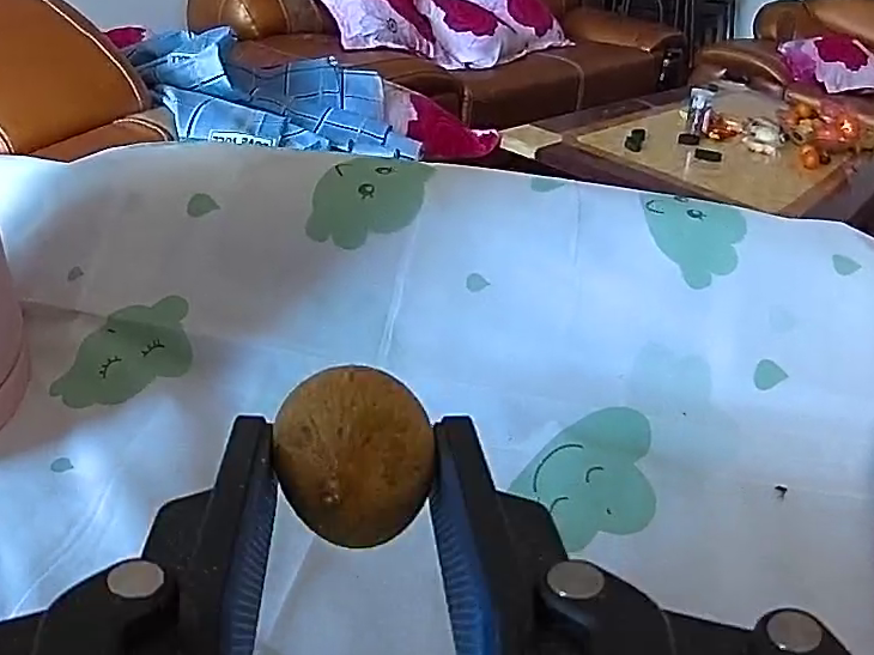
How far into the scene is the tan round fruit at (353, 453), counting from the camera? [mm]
107 mm
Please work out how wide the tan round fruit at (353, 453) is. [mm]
27 mm
